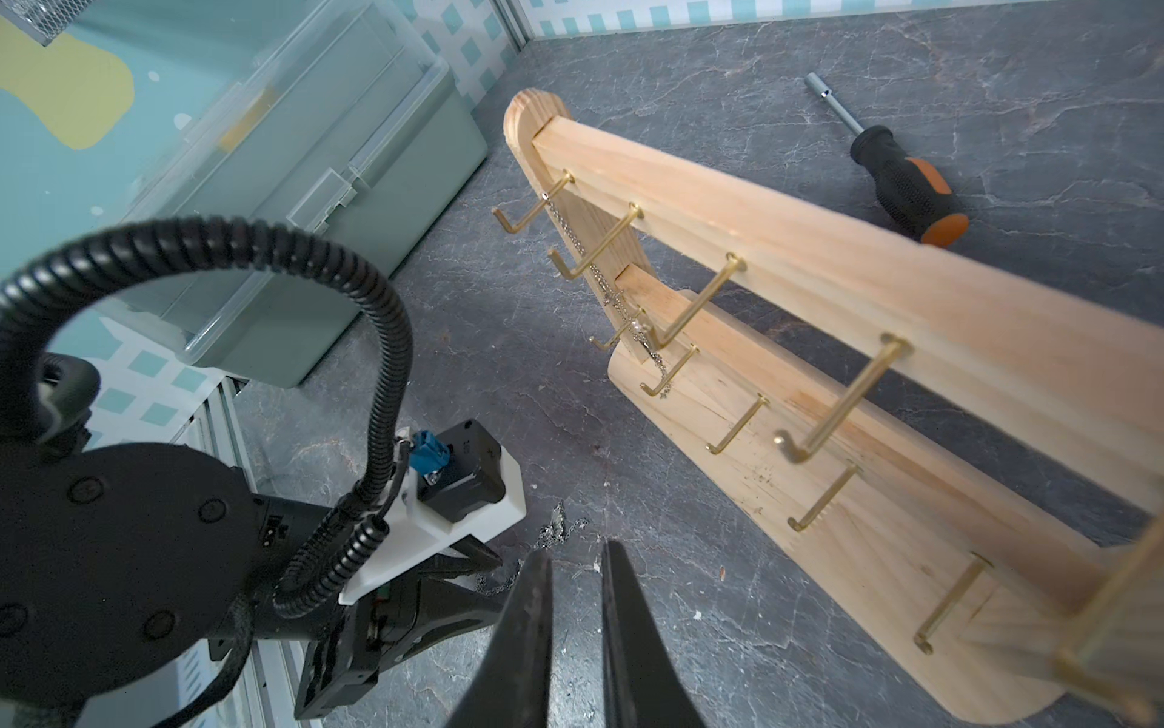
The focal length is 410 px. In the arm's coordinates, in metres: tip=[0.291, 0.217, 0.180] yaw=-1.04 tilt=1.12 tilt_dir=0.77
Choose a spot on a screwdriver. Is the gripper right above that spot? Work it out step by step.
Screwdriver: pixel (915, 195)
Going straight down, the gripper lands at: (708, 623)
Error right in the image ≈ 0.166 m
Error up in the image ≈ 0.206 m
Image right, in the arm's axes = (cos(yaw), sin(yaw)) = (cos(-1.04), sin(-1.04)) = (0.506, -0.862)
Image up, in the arm's axes = (-sin(yaw), cos(yaw)) = (0.862, 0.506)
Move = error right · image right + error up · image up = 0.166 · (0.506, -0.862) + 0.206 · (0.862, 0.506) = (0.262, -0.039) m
Goal = tip + move = (0.291, 0.217) + (0.262, -0.039) = (0.553, 0.178) m
Distance to move = √(0.262² + (-0.039)²) = 0.265 m
Lined up (within 0.02 m)? 0.265 ≥ 0.02, so no
